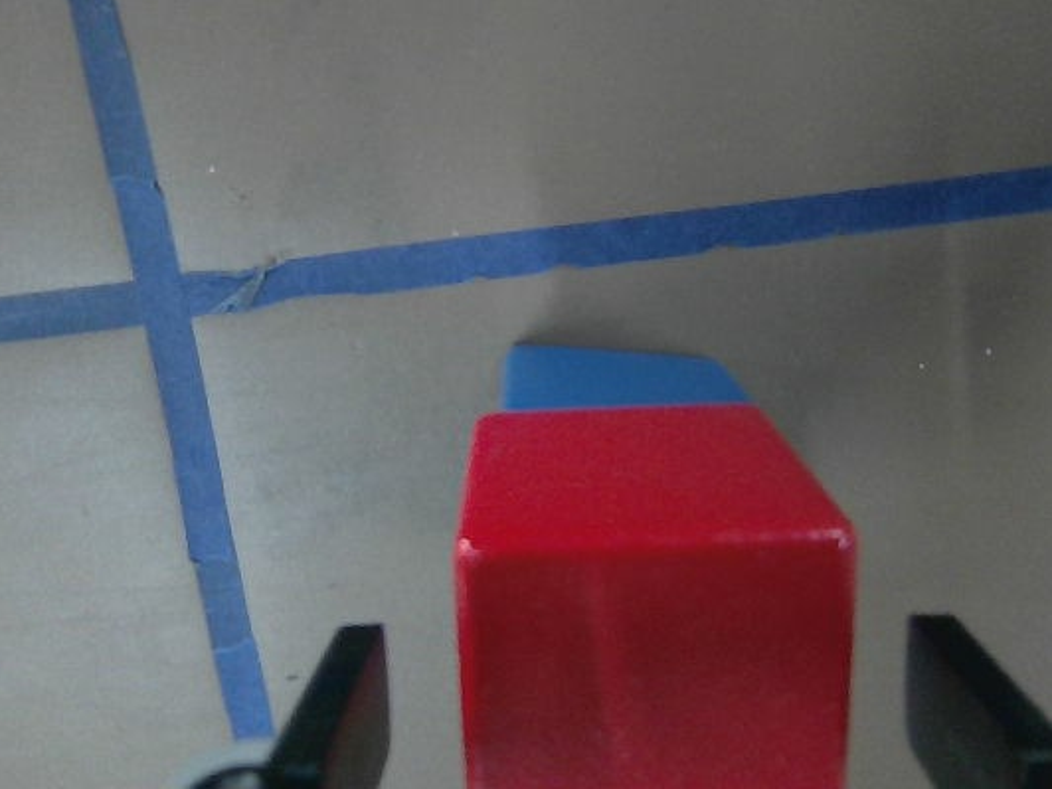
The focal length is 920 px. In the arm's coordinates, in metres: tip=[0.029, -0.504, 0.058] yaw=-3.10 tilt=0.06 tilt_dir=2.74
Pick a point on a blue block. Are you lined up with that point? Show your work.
Blue block: at (544, 378)
Going straight down, the gripper lands at: (611, 527)
Error right in the picture ≈ -0.014 m
Error up in the picture ≈ 0.043 m
Picture right, in the arm's axes = (cos(yaw), sin(yaw)) = (cos(-3.10), sin(-3.10)) = (-0.999, -0.042)
Picture up, in the arm's axes = (-sin(yaw), cos(yaw)) = (0.042, -0.999)
Move = error right × picture right + error up × picture up = -0.014 × (-0.999, -0.042) + 0.043 × (0.042, -0.999) = (0.016, -0.042) m
Goal = tip + move = (0.029, -0.504) + (0.016, -0.042) = (0.045, -0.546) m
Distance to move = √(0.016² + (-0.042)²) = 0.045 m
Lined up (within 0.02 m)? 0.045 ≥ 0.02, so no
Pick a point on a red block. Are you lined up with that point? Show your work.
Red block: at (655, 562)
Going straight down, the gripper lands at: (611, 527)
Error right in the picture ≈ -0.004 m
Error up in the picture ≈ 0.034 m (as if seen from straight overhead; perspective puts the point's pixel below the landing spot)
Picture right, in the arm's axes = (cos(yaw), sin(yaw)) = (cos(-3.10), sin(-3.10)) = (-0.999, -0.042)
Picture up, in the arm's axes = (-sin(yaw), cos(yaw)) = (0.042, -0.999)
Move = error right × picture right + error up × picture up = -0.004 × (-0.999, -0.042) + 0.034 × (0.042, -0.999) = (0.005, -0.034) m
Goal = tip + move = (0.029, -0.504) + (0.005, -0.034) = (0.034, -0.538) m
Distance to move = √(0.005² + (-0.034)²) = 0.034 m
Lined up (within 0.02 m)? 0.034 ≥ 0.02, so no
